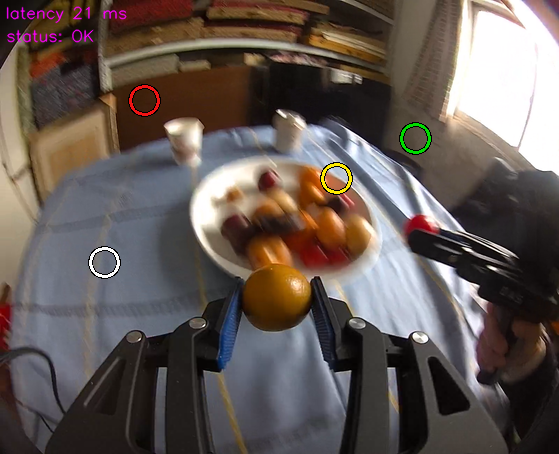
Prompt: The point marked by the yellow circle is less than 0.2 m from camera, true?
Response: Nope.

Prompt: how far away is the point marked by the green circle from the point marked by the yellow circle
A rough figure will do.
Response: 1.40 m.

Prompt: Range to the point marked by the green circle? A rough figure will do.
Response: 1.23 m.

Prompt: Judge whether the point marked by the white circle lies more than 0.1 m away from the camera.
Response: Yep.

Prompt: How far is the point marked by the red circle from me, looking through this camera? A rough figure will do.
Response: 0.84 m.

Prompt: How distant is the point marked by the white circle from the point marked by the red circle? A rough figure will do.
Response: 1.07 m.

